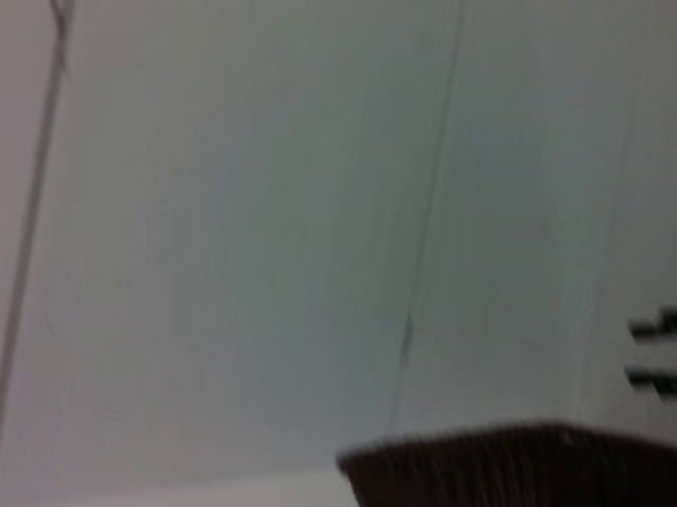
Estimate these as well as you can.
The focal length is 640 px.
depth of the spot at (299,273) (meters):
0.460
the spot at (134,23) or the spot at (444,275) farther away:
spot at (444,275)
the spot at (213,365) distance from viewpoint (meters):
0.446
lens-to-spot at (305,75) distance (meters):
0.454
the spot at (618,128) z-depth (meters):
0.540
